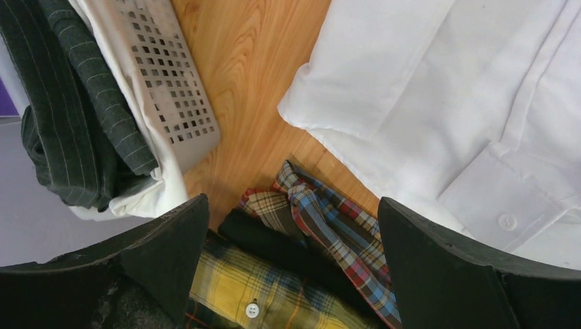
In this image, the depth of the spot at (x=460, y=295) is roughly 7.6 centimetres.
distance from the spot at (x=273, y=115) to the spot at (x=315, y=112) is roughly 7.3 centimetres
In this image, the depth of the spot at (x=273, y=115) is roughly 31.0 centimetres.
Seen from the camera, the spot at (x=272, y=51) lies at a depth of 28.7 centimetres.
Between the spot at (x=218, y=303) and the spot at (x=315, y=112), the one closer to the camera is the spot at (x=315, y=112).
Going straight from the spot at (x=272, y=51) to the spot at (x=218, y=303) covers 25.3 centimetres.
Of the spot at (x=362, y=236) and the spot at (x=375, y=105), the one nearer the lens is the spot at (x=375, y=105).
